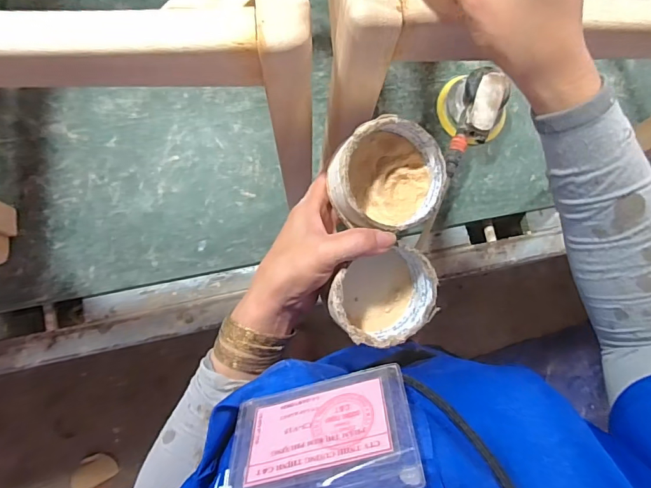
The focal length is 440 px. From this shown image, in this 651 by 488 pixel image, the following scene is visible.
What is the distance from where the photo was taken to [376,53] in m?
0.304

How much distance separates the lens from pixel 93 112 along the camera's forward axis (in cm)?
70.7

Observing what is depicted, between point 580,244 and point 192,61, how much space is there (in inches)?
11.14

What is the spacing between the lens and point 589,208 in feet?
0.874

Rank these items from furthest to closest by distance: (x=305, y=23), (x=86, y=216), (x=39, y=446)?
(x=39, y=446) → (x=86, y=216) → (x=305, y=23)

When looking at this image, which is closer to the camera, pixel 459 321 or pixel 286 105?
pixel 286 105

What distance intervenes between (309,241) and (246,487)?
0.532ft

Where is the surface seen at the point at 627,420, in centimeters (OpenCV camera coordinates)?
(19.7, 11.6, 26.5)

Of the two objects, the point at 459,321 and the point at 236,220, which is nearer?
the point at 236,220

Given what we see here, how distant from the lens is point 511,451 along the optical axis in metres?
0.218

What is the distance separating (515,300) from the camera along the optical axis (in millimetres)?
1343

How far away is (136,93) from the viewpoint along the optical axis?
0.715 metres

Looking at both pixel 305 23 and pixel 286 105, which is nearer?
pixel 305 23

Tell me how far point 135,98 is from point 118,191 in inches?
5.88

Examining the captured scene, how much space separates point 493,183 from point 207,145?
0.469 metres

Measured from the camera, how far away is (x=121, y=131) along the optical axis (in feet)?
2.316

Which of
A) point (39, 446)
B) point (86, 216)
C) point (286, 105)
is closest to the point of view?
point (286, 105)

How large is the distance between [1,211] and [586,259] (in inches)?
28.25

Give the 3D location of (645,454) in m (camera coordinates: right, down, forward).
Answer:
(0.184, 0.121, 0.232)

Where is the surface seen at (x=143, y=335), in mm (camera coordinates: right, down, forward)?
(-266, 136, 667)

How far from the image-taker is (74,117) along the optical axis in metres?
0.704

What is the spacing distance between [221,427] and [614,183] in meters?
0.280

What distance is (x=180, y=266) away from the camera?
2.222 feet
